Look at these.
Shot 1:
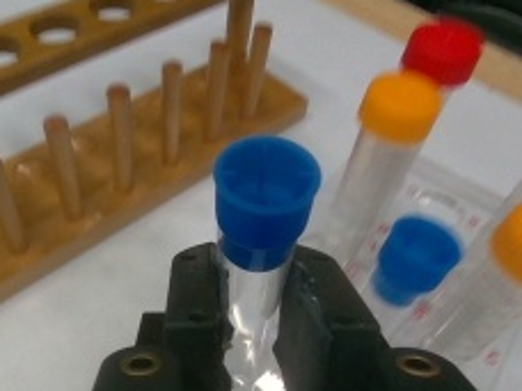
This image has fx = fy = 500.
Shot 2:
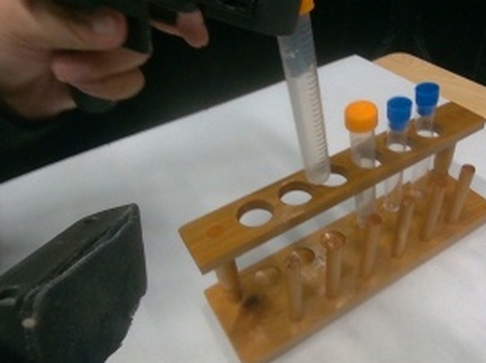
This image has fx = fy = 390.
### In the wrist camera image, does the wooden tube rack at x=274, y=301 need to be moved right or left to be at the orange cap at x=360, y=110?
right

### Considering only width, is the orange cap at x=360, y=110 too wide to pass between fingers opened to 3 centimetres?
No.

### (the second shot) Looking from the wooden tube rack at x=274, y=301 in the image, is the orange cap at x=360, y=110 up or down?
up

